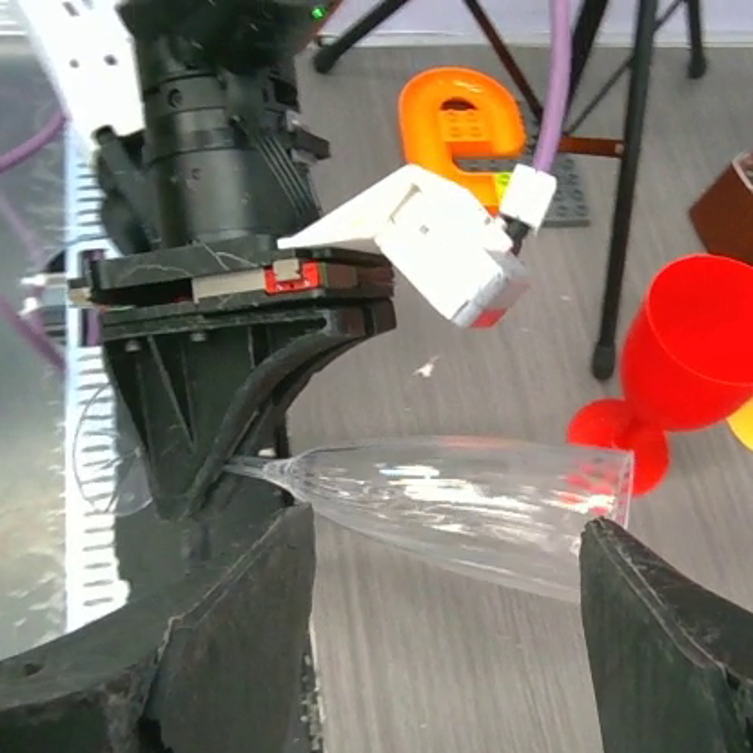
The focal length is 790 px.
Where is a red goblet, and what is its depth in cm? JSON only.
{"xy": [710, 343], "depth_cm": 46.7}
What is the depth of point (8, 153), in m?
0.58
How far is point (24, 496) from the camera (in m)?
0.48
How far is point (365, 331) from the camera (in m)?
0.29
